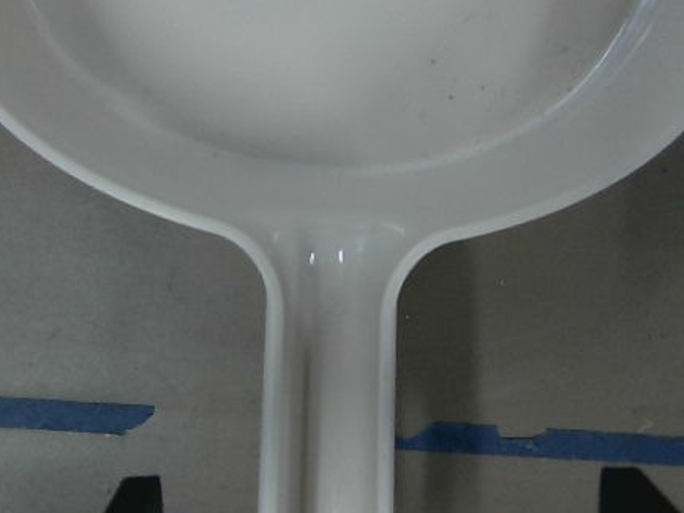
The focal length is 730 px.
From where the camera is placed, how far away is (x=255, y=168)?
0.23 meters

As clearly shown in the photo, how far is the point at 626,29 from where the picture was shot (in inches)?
9.19

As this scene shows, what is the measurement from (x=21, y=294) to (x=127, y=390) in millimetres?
48

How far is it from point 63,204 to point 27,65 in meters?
0.05

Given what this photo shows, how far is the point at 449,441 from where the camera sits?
0.25 m

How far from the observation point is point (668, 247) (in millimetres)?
250

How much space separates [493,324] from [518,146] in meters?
0.06

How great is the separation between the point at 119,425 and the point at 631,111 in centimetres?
19.3

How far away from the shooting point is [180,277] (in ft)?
0.80

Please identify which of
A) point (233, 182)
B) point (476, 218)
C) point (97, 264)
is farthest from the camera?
point (97, 264)

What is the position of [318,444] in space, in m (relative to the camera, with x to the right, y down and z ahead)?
(-0.006, 0.047, 0.186)

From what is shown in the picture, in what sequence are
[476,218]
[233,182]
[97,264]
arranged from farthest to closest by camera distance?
[97,264], [233,182], [476,218]

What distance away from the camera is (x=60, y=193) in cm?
23.8

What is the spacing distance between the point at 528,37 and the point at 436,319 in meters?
0.10

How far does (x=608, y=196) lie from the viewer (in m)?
0.25

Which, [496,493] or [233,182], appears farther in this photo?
[496,493]

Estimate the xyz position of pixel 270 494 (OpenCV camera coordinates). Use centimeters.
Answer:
(-1.8, 6.1, 19.1)

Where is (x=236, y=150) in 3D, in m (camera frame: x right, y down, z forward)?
(-0.034, -0.034, 0.235)

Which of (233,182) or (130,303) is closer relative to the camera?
(233,182)

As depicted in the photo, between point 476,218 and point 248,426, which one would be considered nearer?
point 476,218

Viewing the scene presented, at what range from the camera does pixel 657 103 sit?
220 millimetres

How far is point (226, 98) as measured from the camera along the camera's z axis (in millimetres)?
233

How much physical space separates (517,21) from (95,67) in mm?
136
